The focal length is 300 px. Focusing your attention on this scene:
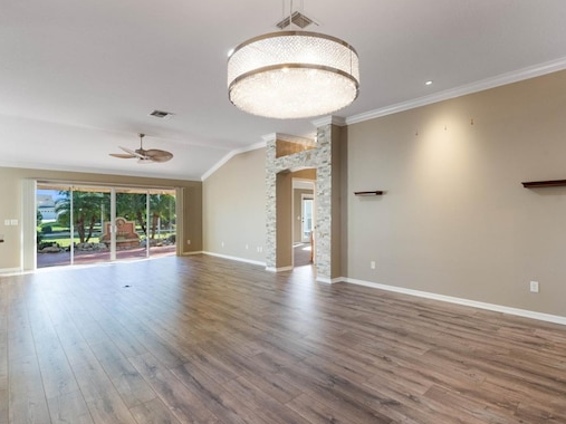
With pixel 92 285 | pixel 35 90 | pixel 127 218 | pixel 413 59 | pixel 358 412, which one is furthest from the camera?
pixel 127 218

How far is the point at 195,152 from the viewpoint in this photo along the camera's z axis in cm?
833

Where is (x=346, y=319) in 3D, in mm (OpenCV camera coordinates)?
(792, 1343, 3709)

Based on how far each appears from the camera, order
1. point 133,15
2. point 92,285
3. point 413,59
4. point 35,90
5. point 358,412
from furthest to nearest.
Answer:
point 92,285 > point 35,90 > point 413,59 > point 133,15 > point 358,412

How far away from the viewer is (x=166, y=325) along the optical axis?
11.8 ft

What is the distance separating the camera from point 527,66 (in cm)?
360

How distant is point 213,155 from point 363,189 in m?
4.91

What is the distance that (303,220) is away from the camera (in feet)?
41.2

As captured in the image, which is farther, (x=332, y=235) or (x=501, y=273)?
(x=332, y=235)

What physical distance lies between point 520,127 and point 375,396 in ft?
12.2

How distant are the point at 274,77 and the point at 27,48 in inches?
119

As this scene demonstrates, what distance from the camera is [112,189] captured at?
8.72m

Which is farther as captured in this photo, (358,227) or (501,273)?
(358,227)

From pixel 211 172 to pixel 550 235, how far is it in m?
8.43

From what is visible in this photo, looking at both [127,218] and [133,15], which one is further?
[127,218]

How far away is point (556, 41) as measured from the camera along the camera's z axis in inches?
122

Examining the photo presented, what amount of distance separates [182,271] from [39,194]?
4235mm

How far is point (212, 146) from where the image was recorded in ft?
26.5

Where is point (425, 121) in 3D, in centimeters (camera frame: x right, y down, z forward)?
(220, -139, 464)

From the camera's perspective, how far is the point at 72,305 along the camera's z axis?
4.50 m

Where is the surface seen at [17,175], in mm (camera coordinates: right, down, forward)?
(-6268, -844, 7318)

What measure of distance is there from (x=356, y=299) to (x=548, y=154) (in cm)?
305

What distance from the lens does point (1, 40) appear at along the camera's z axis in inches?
122
